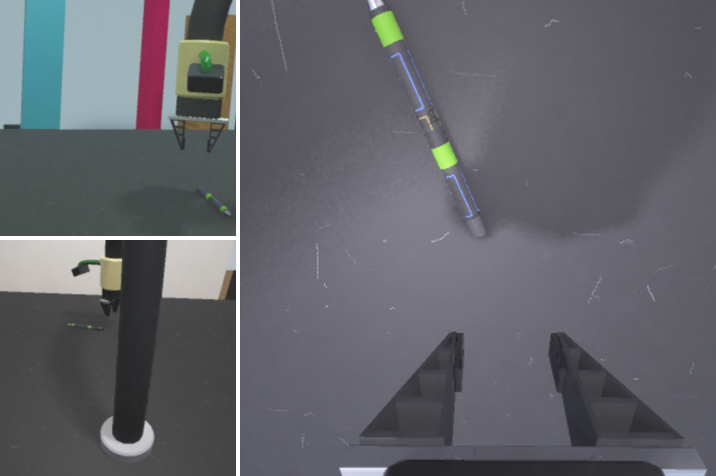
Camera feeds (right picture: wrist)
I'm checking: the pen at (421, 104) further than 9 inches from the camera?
no
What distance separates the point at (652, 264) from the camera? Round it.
The camera sees the point at (652, 264) at a depth of 7 inches.
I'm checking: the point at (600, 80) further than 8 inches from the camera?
no
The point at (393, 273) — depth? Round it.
Seen from the camera, the point at (393, 273) lies at a depth of 7 inches.
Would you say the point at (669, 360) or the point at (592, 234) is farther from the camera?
Of the point at (669, 360) and the point at (592, 234), the more remote from the camera is the point at (669, 360).
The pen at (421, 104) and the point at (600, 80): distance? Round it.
Measured point to point, the pen at (421, 104) and the point at (600, 80) are 3 inches apart.
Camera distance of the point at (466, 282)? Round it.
The z-distance from the camera to the point at (466, 282) is 7 inches.
